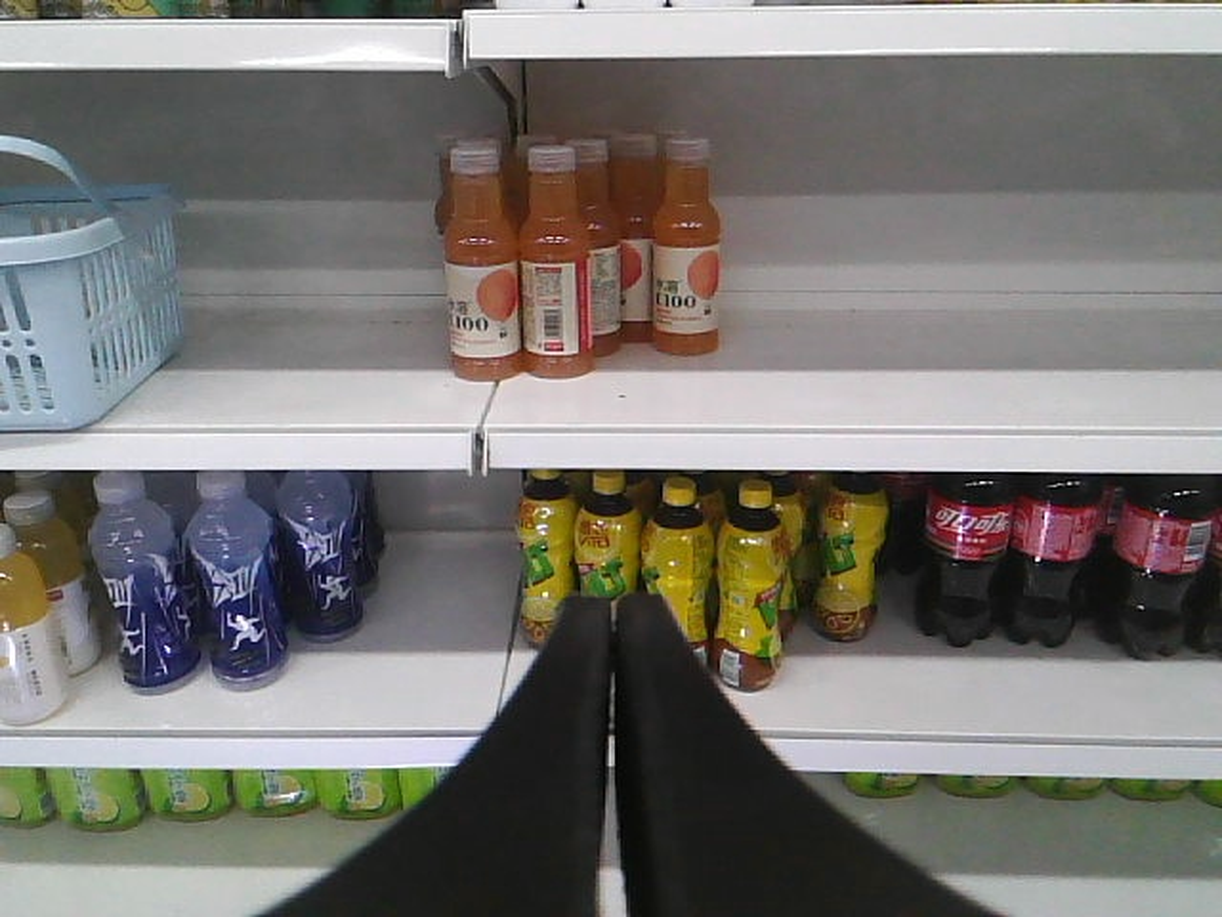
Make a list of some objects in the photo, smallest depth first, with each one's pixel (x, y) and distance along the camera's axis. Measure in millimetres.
- light blue basket: [90, 289]; 718 mm
- orange sauce bottle: [482, 276]; 801 mm
- orange sauce bottle: [554, 237]; 802 mm
- orange sauce bottle: [592, 155]; 832 mm
- clear bottle with yellow liquid: [678, 541]; 851 mm
- blue bottle: [132, 541]; 858 mm
- blue bottle: [230, 541]; 863 mm
- orange sauce bottle: [686, 281]; 873 mm
- clear bottle with yellow liquid: [608, 524]; 874 mm
- cola bottle: [1165, 522]; 883 mm
- orange sauce bottle: [634, 176]; 890 mm
- cola bottle: [1056, 516]; 900 mm
- clear bottle with yellow liquid: [548, 509]; 901 mm
- cola bottle: [969, 514]; 905 mm
- blue bottle: [316, 509]; 935 mm
- green can: [88, 799]; 1062 mm
- green can: [344, 793]; 1073 mm
- green can: [174, 795]; 1075 mm
- green can: [270, 793]; 1081 mm

